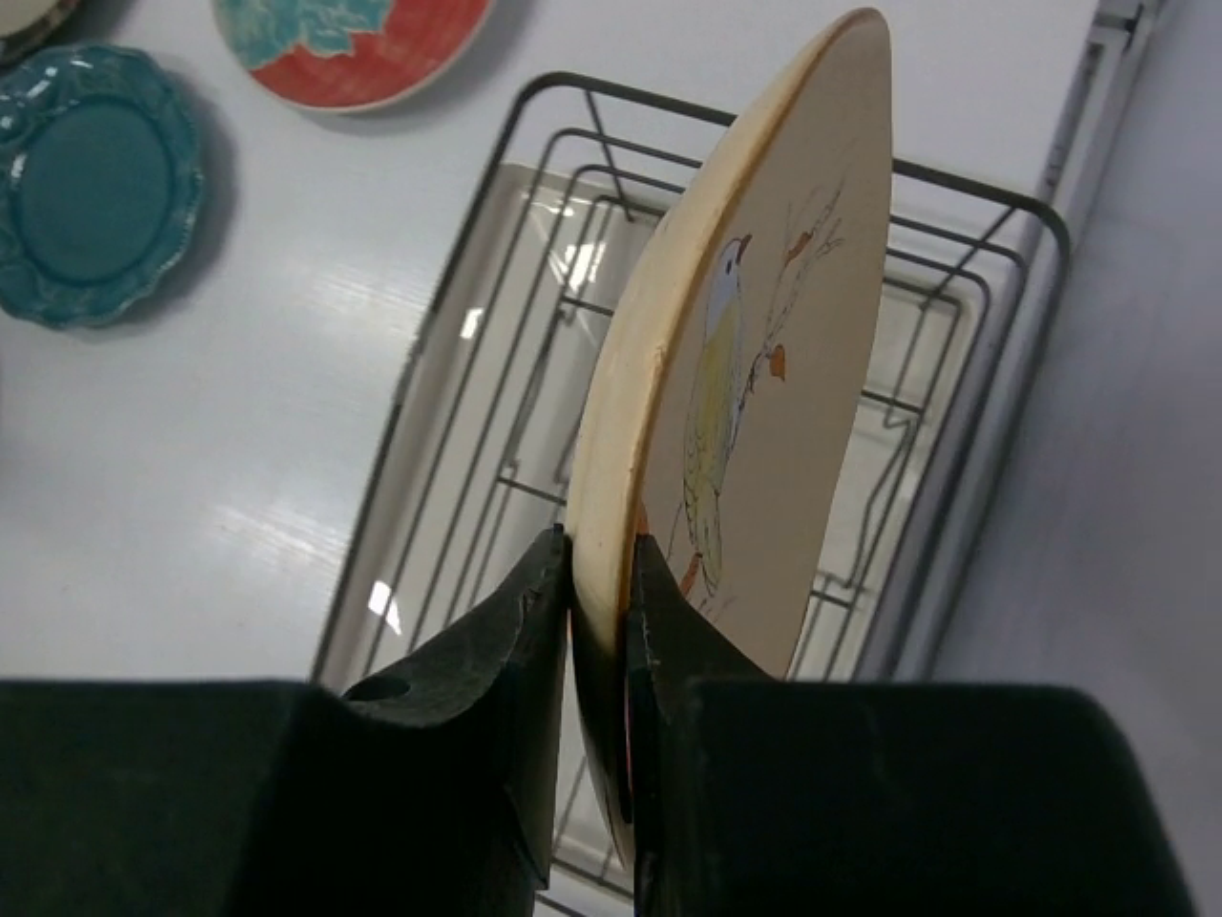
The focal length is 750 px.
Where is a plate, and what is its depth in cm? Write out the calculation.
Pixel: (100, 138)
Edge pixels: (102, 46), (102, 323)
Apparent size = 323 - 46 = 277 px
Physical size ≈ 19.7 cm
Distance from the camera = focal length · physical size / apparent size = 750 · 19.7 / 277 = 53.3 cm
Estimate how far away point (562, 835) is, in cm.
42.6
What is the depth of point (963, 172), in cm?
44.2
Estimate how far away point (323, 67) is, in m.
0.50
